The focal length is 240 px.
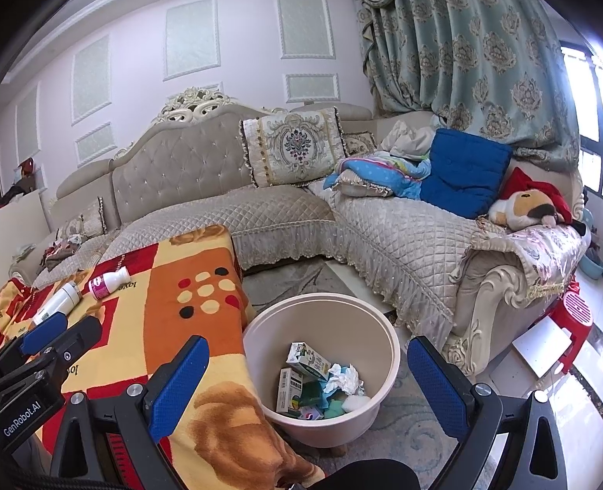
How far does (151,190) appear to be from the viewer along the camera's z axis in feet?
4.822

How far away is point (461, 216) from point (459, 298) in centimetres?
40.8

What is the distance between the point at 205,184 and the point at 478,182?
1608 mm

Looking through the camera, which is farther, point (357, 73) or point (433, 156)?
point (357, 73)

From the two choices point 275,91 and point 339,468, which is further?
point 275,91

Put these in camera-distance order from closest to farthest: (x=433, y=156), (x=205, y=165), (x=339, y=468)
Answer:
1. (x=339, y=468)
2. (x=433, y=156)
3. (x=205, y=165)

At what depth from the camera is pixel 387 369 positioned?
344mm

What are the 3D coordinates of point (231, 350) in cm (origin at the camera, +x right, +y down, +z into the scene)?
(-9.0, 13.1, 27.2)

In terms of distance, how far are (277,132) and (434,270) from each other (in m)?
1.292

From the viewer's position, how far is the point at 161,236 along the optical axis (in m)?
1.102

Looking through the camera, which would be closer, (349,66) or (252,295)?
(252,295)

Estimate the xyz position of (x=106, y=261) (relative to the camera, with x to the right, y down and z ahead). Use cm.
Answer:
(-63.1, 3.4, 58.8)

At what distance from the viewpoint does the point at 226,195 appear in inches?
57.98

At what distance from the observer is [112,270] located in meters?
0.528

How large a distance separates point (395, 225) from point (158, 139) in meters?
1.673

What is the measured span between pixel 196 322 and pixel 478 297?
625 mm

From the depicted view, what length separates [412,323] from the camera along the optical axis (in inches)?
27.60

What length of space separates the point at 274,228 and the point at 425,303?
32.29 inches

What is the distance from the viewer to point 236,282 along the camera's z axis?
0.432 meters

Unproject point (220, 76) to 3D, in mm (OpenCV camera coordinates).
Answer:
(-644, -1385, 1506)

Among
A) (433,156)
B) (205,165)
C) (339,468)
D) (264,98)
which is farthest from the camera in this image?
(264,98)

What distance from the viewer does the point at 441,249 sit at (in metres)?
0.630

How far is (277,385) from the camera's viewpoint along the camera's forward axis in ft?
1.496
